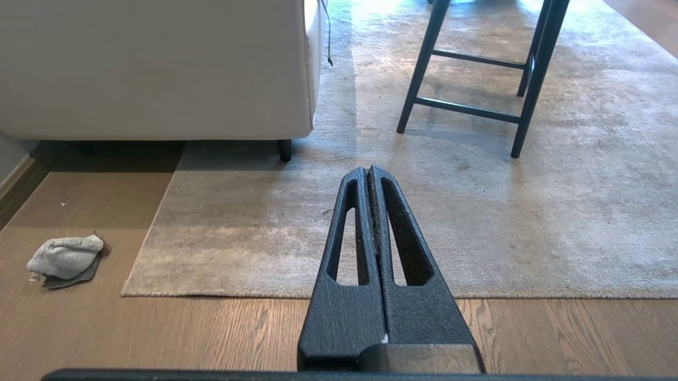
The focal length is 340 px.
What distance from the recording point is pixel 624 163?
3.480 feet

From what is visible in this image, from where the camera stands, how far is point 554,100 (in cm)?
127.7

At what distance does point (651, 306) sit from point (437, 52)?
0.978 meters

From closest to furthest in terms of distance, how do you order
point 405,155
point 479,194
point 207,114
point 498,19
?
point 207,114
point 479,194
point 405,155
point 498,19

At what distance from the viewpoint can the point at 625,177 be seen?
1.024 metres

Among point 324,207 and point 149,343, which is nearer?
point 149,343

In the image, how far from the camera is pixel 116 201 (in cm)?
97.9

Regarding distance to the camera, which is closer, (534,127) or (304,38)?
(304,38)

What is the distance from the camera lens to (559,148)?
1103mm

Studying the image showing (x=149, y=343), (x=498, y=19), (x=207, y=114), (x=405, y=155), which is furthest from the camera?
(x=498, y=19)

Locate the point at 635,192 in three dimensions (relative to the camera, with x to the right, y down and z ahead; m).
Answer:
(0.859, -0.002, 0.985)

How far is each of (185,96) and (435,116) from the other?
32.18 inches

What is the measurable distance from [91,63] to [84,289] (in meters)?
0.526

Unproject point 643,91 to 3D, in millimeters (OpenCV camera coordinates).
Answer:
(1176, -395, 1314)

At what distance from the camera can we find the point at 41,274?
83.1 cm

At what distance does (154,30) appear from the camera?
2.313ft

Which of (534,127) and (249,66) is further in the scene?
(534,127)

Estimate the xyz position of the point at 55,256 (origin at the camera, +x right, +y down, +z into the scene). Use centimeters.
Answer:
(-64.3, 14.3, 76.8)

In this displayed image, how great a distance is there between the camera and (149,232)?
0.903m

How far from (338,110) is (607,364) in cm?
101.3

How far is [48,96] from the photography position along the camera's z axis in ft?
2.712

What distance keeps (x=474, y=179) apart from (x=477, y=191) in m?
0.050

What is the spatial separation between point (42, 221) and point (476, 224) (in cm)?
118.3
